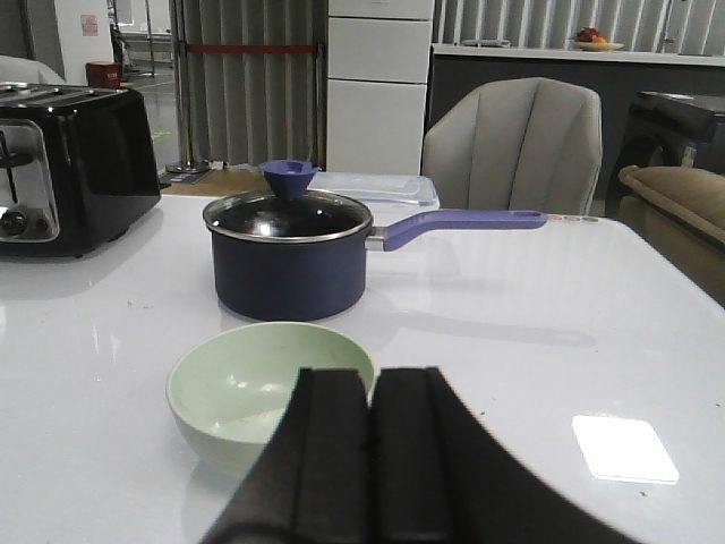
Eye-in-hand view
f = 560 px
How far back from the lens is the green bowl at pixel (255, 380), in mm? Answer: approx. 443mm
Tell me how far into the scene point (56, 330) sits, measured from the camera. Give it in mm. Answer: approx. 521mm
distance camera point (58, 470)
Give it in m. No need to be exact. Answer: approx. 0.36m
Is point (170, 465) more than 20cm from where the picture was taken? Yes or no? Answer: yes
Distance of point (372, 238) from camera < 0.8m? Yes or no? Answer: yes
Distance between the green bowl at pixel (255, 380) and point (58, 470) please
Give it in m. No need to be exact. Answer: approx. 0.14m
